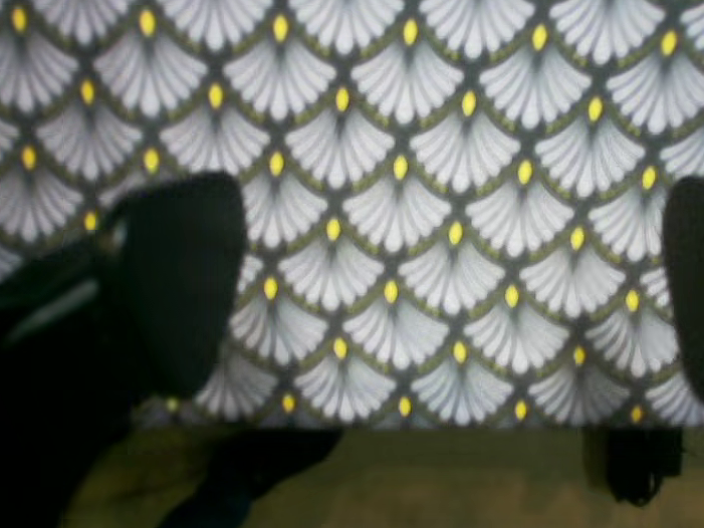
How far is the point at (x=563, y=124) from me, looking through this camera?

6.1 in

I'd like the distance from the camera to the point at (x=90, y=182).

7.4 in

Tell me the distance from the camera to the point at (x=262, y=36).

6.6 in

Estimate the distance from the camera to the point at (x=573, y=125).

6.0 in

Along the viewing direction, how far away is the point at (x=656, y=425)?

6.5 in

